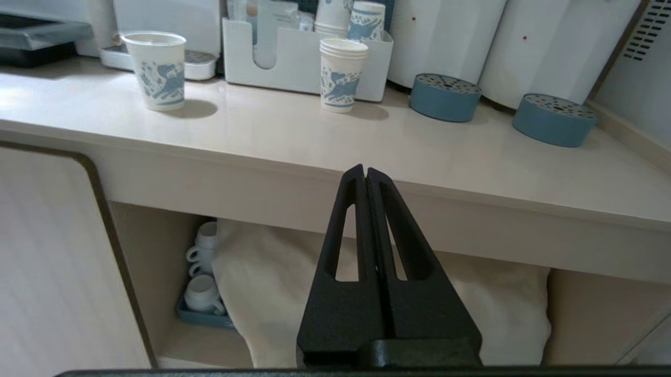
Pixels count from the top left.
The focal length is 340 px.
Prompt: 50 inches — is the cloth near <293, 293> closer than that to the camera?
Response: Yes.

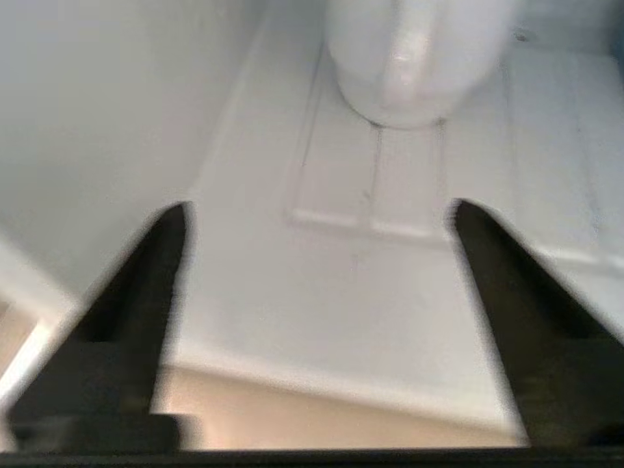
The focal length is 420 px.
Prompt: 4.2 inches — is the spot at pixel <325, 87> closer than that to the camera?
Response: No.

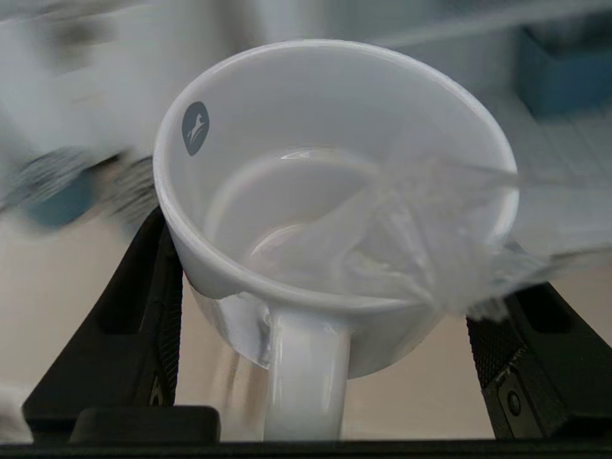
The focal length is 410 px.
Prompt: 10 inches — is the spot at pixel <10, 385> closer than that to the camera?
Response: No.

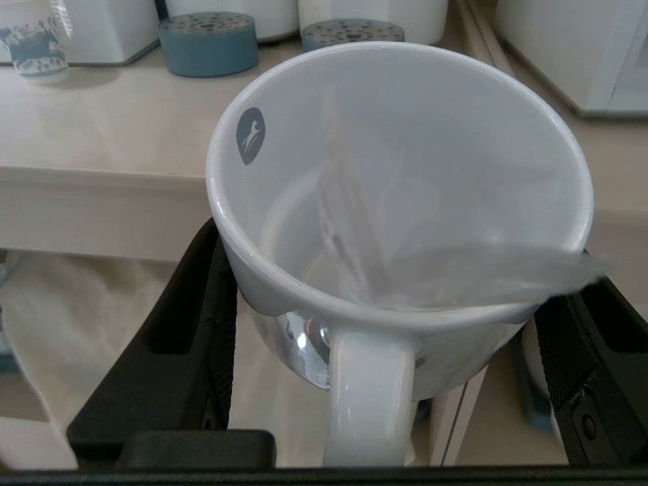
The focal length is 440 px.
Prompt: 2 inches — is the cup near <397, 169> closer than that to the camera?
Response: No.

